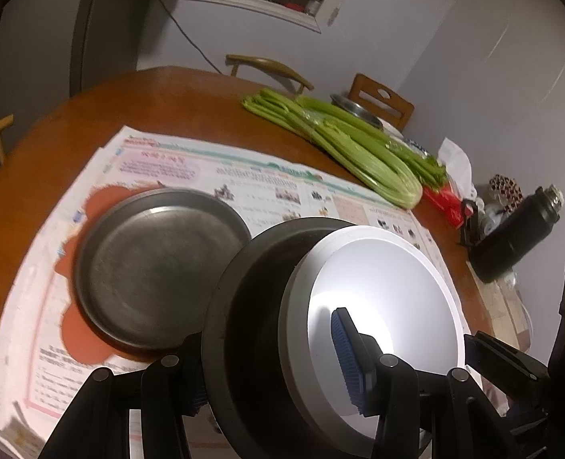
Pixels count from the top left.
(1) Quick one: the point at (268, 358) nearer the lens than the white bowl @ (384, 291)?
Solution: Yes.
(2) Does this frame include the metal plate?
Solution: Yes.
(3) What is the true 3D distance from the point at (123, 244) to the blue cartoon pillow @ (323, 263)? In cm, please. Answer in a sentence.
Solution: I don't see the blue cartoon pillow anywhere in the frame.
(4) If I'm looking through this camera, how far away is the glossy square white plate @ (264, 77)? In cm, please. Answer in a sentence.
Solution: I can't answer that: there isn't a glossy square white plate in the photo.
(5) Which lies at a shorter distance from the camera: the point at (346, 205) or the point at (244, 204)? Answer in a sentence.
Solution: The nearer one is the point at (244, 204).
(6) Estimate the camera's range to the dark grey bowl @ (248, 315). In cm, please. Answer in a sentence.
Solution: The camera is 9.1 cm from the dark grey bowl @ (248, 315).
